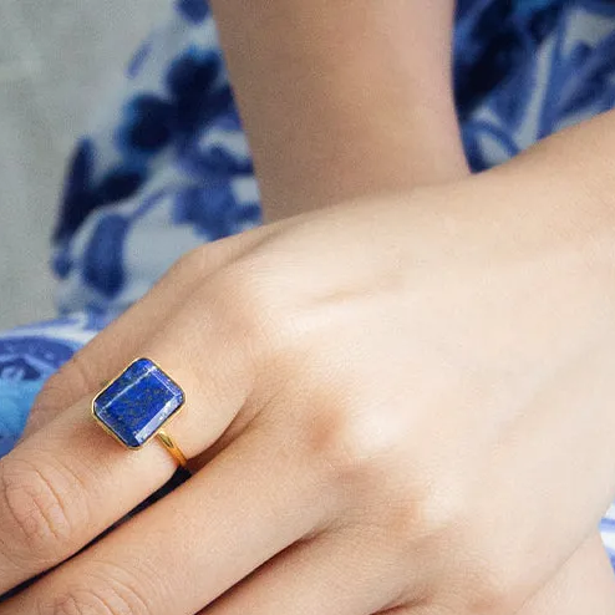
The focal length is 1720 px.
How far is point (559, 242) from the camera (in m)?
0.325
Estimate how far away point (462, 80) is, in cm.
42.2
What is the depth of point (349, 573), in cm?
30.2
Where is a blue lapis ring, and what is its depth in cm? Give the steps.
Location: (141, 406)
Edges: (121, 371), (181, 466)
Size in the image = sqrt((181 - 121)**2 + (466 - 371)**2) = 112 px
True size ~ 1.9 cm
Distance = focal length * true size / size in the image = 1720 * 1.9 / 112 = 29.2 cm
